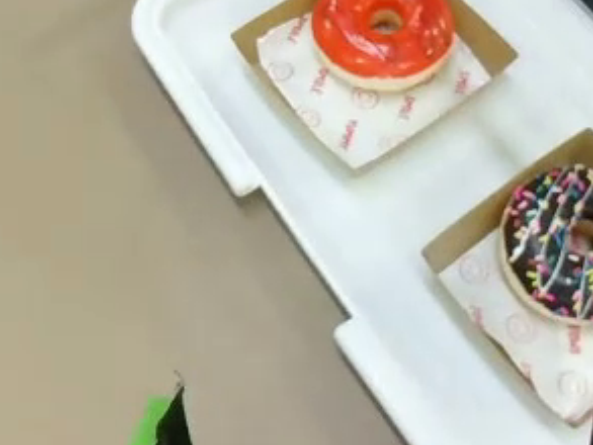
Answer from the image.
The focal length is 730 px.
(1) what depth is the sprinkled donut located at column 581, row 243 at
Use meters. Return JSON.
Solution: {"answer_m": 0.387}
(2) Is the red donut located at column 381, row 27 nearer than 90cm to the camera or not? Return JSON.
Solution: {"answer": true}
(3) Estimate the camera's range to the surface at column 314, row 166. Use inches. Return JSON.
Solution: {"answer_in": 17.7}
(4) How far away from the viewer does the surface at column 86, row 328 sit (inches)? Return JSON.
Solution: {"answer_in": 16.7}
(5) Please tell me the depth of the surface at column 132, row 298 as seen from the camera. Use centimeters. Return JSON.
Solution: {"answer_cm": 43.0}
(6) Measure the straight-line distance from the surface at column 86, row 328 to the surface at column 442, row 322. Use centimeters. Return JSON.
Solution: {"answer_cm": 20.9}
